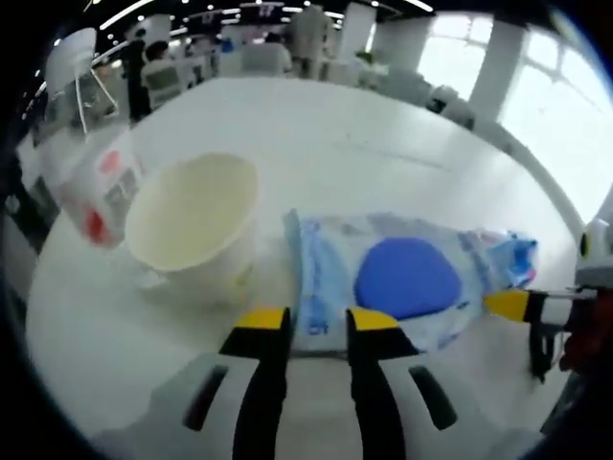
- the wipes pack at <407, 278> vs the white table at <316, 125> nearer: the wipes pack
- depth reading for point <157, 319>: 10.7 centimetres
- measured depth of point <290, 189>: 22.1 centimetres
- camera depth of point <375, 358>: 6.4 centimetres
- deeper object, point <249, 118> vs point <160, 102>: point <160, 102>
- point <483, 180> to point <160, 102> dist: 282.6 centimetres
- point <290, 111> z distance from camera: 38.8 centimetres
